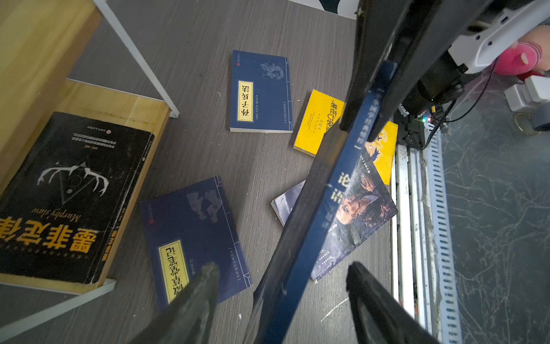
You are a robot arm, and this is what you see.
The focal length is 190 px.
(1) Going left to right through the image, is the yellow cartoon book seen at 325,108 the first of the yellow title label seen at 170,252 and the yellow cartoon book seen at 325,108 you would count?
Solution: No.
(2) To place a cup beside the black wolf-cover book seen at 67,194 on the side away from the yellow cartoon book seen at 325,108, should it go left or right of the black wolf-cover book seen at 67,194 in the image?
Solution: Left.
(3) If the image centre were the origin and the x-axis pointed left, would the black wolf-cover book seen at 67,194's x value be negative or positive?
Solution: Positive.
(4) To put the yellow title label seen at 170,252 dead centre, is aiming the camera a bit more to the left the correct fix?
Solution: Yes.
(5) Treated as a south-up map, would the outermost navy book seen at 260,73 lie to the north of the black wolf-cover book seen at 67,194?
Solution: No.
